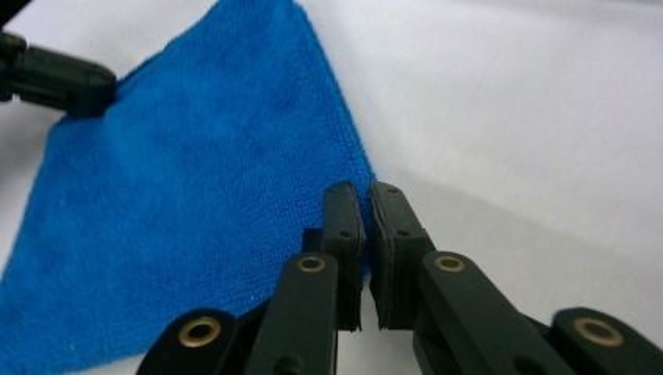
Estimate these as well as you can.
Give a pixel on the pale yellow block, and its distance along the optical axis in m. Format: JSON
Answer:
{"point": null, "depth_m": null}
